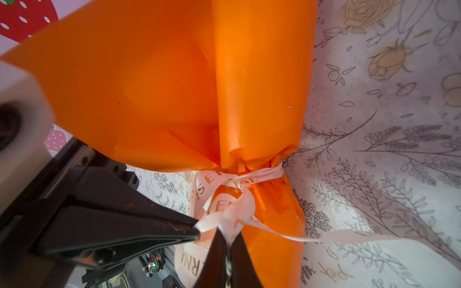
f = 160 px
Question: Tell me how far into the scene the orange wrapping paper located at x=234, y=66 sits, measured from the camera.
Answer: 98 millimetres.

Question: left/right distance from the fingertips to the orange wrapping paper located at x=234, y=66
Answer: Right by 6 millimetres.

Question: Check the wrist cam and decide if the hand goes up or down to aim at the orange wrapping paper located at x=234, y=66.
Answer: Up.

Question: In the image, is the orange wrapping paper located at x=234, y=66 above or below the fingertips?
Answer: Above.

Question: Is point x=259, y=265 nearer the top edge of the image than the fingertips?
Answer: No.

